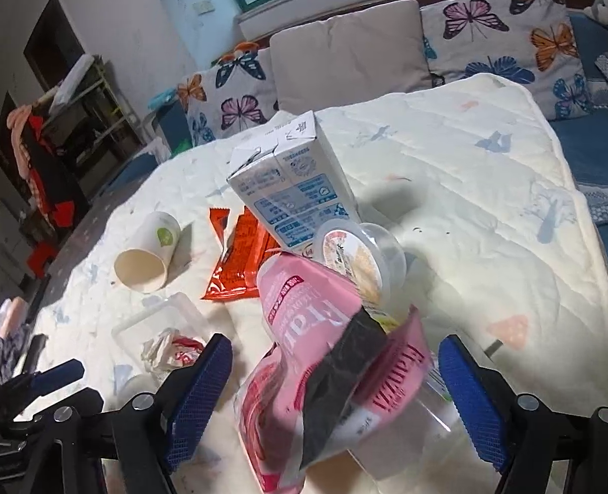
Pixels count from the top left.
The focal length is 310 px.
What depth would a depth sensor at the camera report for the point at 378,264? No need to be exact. 16 centimetres
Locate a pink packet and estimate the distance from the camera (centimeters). 313,334, 9 centimetres
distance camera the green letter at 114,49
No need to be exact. This photo doesn't show any green letter.
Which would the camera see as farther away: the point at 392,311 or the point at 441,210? the point at 441,210
